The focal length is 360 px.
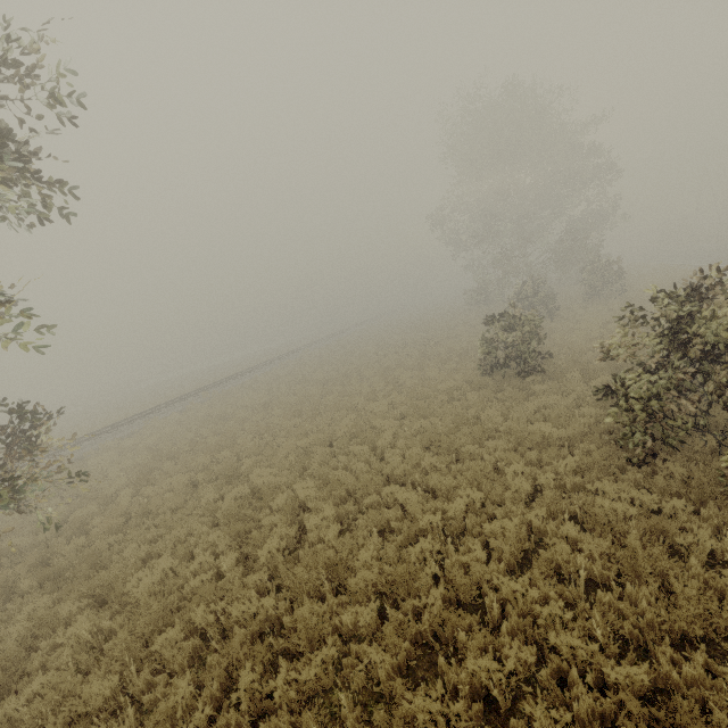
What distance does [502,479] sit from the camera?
8250mm

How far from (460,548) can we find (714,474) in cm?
451

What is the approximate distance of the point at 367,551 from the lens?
6.80 meters

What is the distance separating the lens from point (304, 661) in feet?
17.3

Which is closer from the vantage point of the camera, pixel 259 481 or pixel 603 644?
pixel 603 644

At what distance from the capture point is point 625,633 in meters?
4.66

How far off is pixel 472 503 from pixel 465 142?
3293cm

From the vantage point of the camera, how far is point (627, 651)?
450cm

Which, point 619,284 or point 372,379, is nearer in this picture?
point 372,379

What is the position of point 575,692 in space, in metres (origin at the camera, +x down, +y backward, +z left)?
(3.58, -3.97, -2.30)

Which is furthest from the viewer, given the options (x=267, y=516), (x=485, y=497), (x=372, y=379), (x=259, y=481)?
(x=372, y=379)

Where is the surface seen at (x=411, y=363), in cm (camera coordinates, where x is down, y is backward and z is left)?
(-3, -2144, -278)

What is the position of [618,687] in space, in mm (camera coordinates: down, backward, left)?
(3601, -4051, -2829)

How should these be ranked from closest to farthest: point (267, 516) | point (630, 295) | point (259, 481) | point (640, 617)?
point (640, 617), point (267, 516), point (259, 481), point (630, 295)

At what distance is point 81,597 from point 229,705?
16.6 feet

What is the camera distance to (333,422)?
15555 mm

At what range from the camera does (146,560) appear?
29.7 feet

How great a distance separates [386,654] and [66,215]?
889 centimetres

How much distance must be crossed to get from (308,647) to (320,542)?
8.14 ft

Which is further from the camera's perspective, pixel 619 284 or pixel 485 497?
pixel 619 284

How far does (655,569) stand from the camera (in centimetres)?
525

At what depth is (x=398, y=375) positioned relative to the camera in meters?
19.8

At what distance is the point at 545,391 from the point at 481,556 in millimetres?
7822
